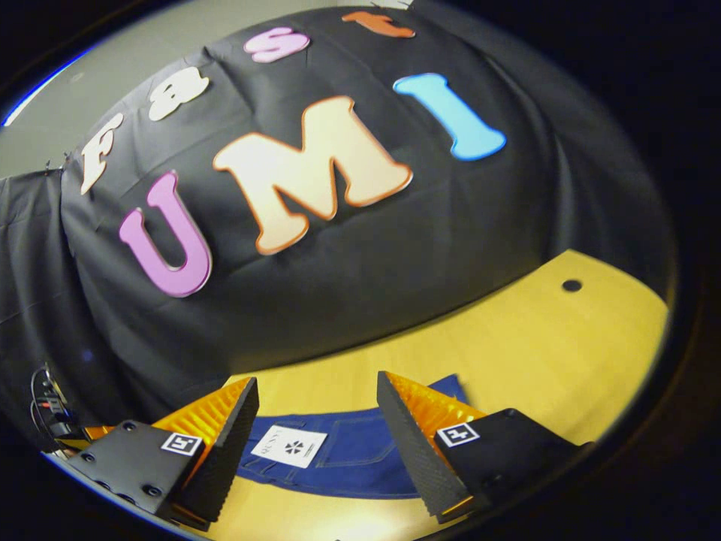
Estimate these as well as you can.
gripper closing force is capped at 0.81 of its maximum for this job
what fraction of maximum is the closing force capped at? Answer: the closing force is capped at 0.81 of its maximum.
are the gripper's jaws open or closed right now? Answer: open
Say which is nearer to the lens: pixel (x=434, y=145) or pixel (x=269, y=307). Answer: pixel (x=434, y=145)
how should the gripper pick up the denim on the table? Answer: pinch the fabric gently and lift slowly
Camera distance of the jeans near (x=351, y=451), in cm? Number only. Answer: 27.2
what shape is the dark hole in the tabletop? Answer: round
